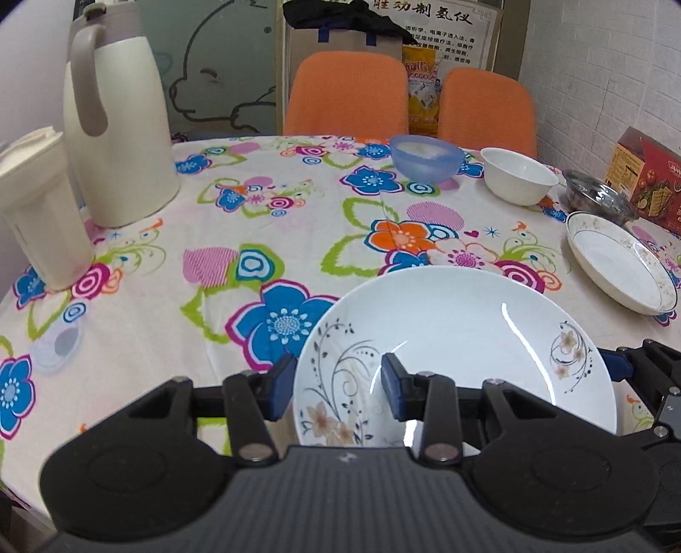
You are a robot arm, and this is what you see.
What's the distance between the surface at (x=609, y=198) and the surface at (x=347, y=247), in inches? Around 17.4 in.
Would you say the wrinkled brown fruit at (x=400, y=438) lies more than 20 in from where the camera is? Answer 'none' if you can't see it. none
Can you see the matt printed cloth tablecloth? yes
